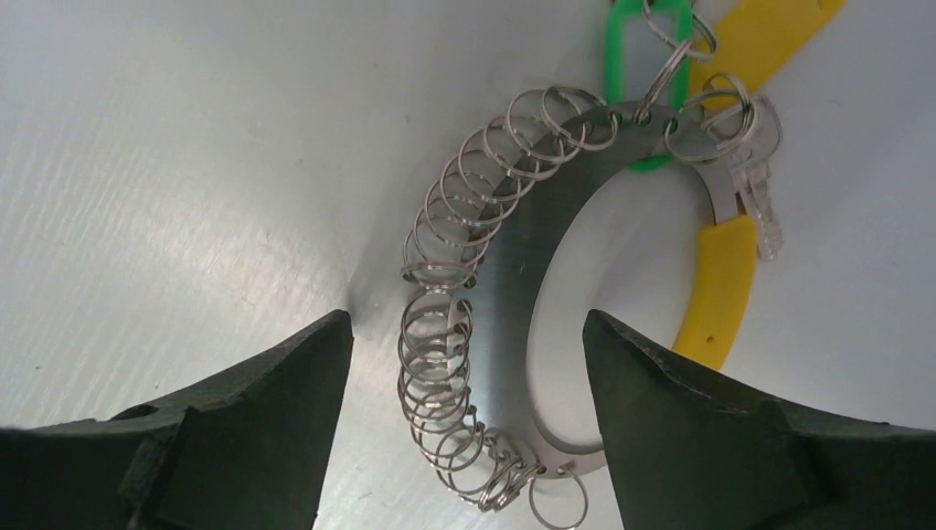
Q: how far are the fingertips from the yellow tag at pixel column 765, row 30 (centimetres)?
11.5
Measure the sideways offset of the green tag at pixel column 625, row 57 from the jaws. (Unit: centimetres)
right: 4.3
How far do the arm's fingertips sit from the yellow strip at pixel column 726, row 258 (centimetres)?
8.2
